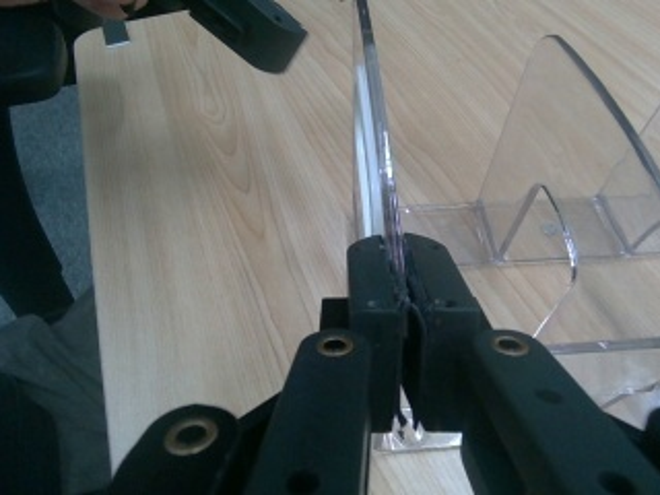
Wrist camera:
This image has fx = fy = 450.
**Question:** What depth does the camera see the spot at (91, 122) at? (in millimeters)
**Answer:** Looks like 352 mm.

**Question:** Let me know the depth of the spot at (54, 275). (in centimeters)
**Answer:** I'd say 46 cm.

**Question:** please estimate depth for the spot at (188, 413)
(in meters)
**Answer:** It's 0.06 m away.

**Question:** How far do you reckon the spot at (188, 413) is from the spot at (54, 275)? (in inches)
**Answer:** They're about 19 in apart.

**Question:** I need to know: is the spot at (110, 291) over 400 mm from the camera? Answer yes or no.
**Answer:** No.

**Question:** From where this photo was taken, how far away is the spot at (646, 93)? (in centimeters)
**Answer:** 34 cm.

